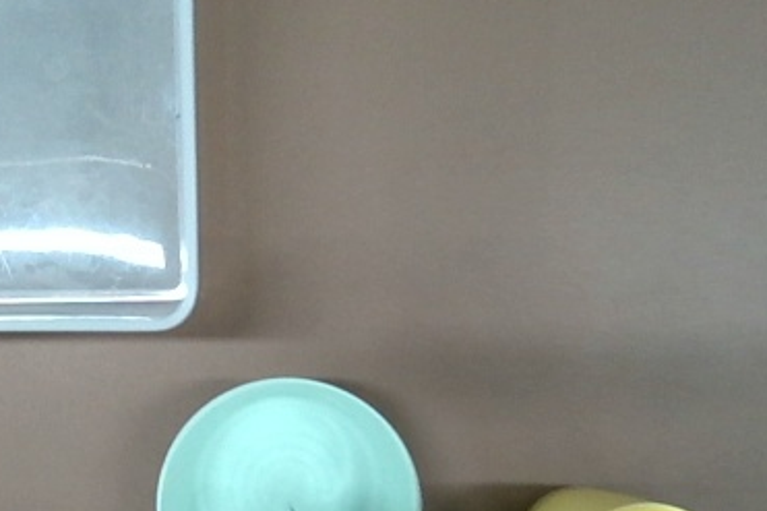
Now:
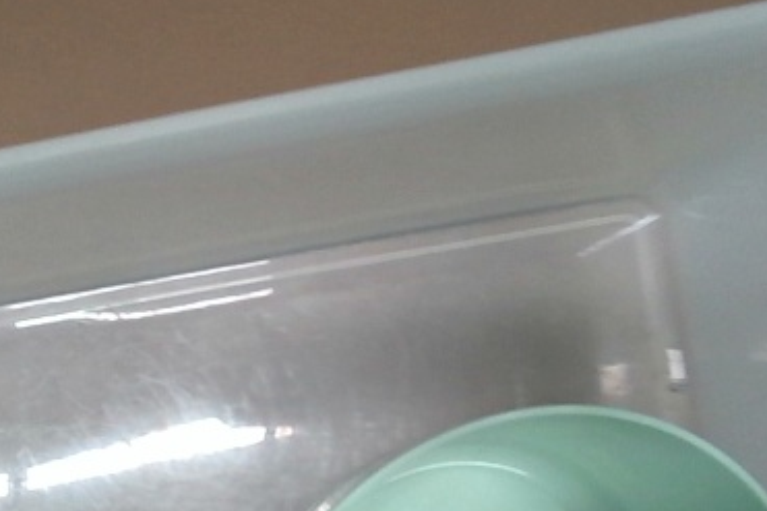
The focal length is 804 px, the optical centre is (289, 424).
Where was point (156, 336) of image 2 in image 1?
out of view
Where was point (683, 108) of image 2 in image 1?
out of view
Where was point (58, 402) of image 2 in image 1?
out of view
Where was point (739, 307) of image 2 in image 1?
out of view
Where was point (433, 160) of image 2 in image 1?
out of view
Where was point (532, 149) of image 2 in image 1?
out of view
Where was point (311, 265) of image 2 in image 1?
out of view
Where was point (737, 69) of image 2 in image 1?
out of view
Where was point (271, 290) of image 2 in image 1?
out of view
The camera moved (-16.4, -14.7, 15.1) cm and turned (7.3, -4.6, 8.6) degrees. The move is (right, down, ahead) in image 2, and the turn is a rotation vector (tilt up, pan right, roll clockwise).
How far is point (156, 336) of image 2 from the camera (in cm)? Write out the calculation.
Same point in image 1: out of view, so can't triangulate
Estimated depth ≈ 25.2 cm
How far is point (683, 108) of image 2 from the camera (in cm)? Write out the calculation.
Same point in image 1: out of view, so can't triangulate
Estimated depth ≈ 17.5 cm
